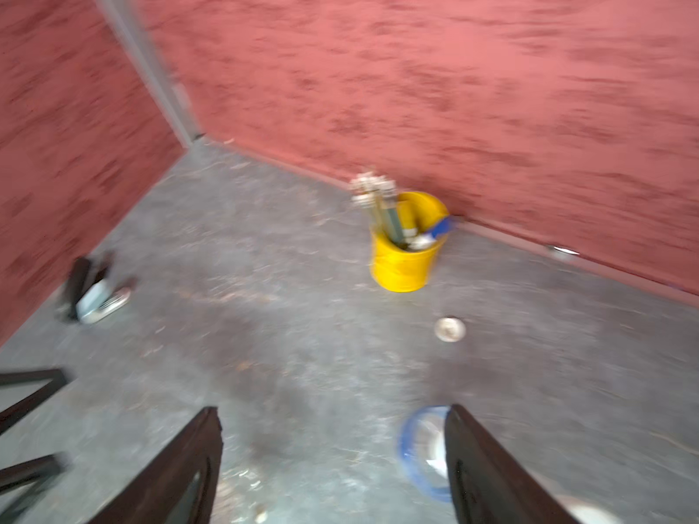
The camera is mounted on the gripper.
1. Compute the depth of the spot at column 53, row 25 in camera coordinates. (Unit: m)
It's 0.419 metres away.
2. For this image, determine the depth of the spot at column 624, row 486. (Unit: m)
It's roughly 0.356 metres from the lens.
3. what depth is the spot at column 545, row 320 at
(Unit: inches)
The depth is 17.6 inches.
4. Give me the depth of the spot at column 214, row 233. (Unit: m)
0.541 metres, roughly.
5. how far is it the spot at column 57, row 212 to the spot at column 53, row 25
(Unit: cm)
Best guess: 28.6 centimetres.
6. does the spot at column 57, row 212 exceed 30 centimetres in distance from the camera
yes
